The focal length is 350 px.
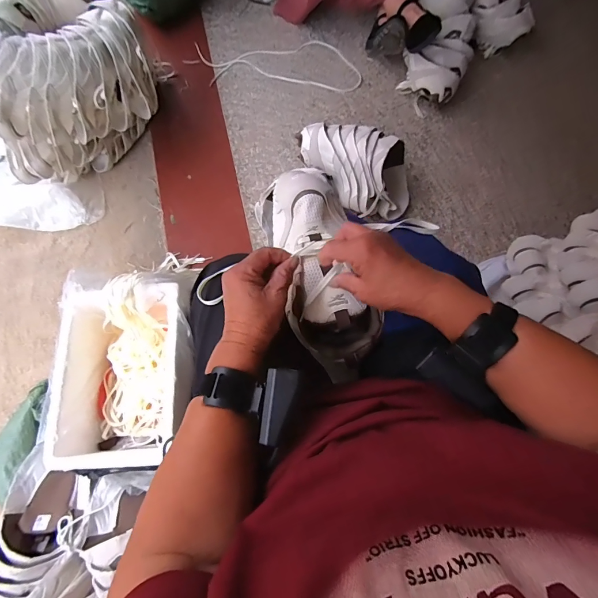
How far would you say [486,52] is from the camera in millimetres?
1118

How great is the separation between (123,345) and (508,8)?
1449 millimetres

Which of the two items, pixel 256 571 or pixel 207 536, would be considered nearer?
pixel 256 571

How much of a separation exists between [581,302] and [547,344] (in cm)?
50.4

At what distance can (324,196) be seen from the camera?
46.3cm

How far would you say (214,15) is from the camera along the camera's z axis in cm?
113.4

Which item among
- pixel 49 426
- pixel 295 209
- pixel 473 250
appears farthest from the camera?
pixel 473 250

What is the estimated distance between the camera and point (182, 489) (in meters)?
0.271

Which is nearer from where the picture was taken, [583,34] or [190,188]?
[190,188]

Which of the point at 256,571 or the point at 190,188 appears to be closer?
the point at 256,571

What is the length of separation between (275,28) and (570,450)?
1350 mm

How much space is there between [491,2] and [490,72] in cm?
19.4

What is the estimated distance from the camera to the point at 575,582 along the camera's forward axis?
165 millimetres

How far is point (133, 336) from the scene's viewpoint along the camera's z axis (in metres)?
0.746

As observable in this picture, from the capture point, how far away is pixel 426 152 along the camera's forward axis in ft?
3.337

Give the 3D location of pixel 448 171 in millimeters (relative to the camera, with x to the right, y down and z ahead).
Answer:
(427, -365, 1004)

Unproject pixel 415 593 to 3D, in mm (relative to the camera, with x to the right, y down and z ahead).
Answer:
(58, 147, 176)

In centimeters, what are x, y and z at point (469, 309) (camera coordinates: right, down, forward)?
(15.6, 0.9, 32.1)

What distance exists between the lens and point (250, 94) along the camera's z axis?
1058 mm

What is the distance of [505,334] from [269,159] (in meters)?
0.852

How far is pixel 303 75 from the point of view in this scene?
42.81 inches

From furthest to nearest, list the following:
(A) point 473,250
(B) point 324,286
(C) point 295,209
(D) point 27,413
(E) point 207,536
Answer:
1. (A) point 473,250
2. (D) point 27,413
3. (C) point 295,209
4. (B) point 324,286
5. (E) point 207,536

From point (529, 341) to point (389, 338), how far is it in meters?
0.160
